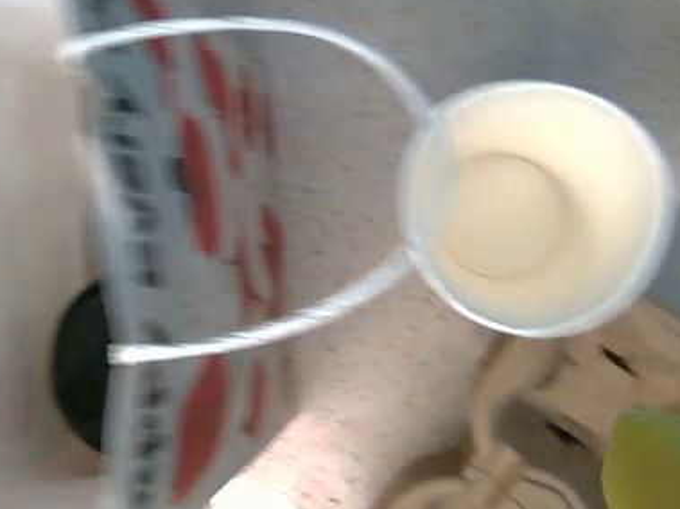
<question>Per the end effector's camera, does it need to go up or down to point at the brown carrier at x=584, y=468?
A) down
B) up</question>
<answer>A</answer>
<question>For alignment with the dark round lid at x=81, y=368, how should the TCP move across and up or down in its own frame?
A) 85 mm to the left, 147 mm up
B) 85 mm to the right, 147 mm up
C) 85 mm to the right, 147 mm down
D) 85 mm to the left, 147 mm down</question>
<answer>D</answer>
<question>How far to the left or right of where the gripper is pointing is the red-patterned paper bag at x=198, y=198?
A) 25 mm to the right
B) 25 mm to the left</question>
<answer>B</answer>
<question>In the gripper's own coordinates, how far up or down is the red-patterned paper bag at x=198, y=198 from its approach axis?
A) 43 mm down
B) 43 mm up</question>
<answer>A</answer>
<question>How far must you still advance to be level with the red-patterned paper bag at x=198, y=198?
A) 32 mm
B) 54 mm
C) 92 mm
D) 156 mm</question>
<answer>D</answer>
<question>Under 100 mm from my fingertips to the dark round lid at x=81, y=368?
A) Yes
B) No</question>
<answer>B</answer>
